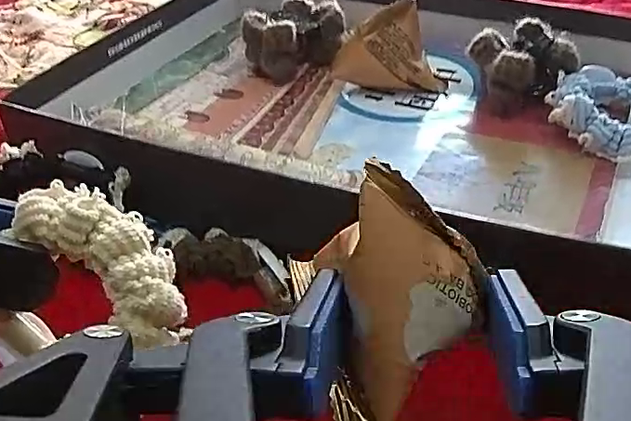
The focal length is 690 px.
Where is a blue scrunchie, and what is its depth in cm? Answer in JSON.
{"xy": [580, 98], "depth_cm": 31.8}
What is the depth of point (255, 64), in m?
0.40
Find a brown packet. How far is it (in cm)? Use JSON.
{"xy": [378, 55], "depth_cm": 35.9}
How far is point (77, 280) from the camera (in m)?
0.24
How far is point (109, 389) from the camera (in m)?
0.07
